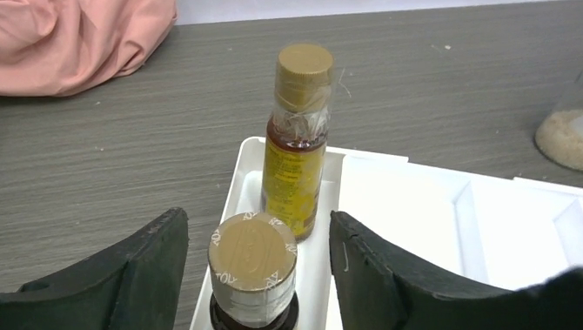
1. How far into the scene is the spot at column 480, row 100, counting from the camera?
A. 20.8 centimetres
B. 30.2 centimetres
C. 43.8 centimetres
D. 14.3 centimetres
C. 43.8 centimetres
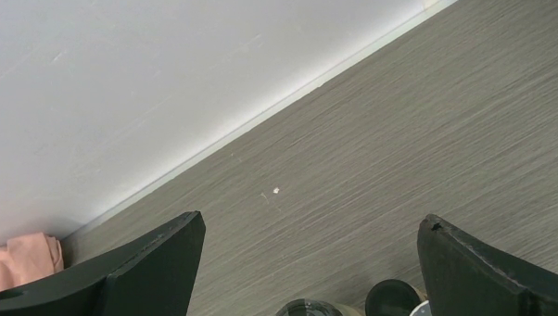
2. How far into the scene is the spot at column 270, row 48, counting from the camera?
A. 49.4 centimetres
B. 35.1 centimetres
A. 49.4 centimetres
